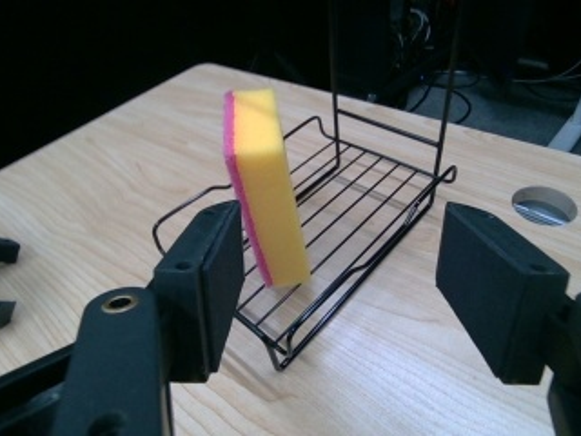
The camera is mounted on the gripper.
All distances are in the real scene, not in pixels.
Query: How far is the spot at [471, 320] away from the spot at [39, 380]?
Result: 83 mm
Query: Distance of the spot at [545, 79] relative to the spot at [571, 395]?
Result: 2024 mm
Query: I need to know: is the spot at [409, 227] nearer the camera than the spot at [471, 320] is? Yes or no?
Result: no
Query: Work out how far the spot at [571, 395] is from the camera's viewpoint.
Result: 64 mm
Query: Nearer to camera: the spot at [39, 380], or the spot at [545, 79]?
Result: the spot at [39, 380]
Query: camera to the spot at [191, 391] longer than camera to the spot at [13, 138]? Yes or no?
Result: no
